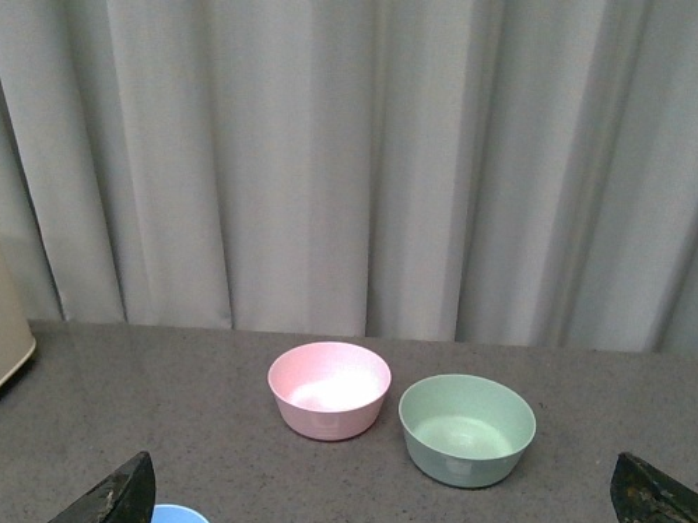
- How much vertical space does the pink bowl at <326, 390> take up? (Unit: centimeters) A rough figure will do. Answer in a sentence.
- In this pose, the height of the pink bowl at <326, 390> is 4 centimetres.
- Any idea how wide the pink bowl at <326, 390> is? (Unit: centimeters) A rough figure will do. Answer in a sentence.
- For the pink bowl at <326, 390>, the width is 11 centimetres.
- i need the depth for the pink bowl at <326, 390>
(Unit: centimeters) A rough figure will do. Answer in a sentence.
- Seen from the camera, the pink bowl at <326, 390> lies at a depth of 59 centimetres.
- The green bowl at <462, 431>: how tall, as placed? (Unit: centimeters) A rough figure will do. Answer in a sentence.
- In this pose, the height of the green bowl at <462, 431> is 4 centimetres.
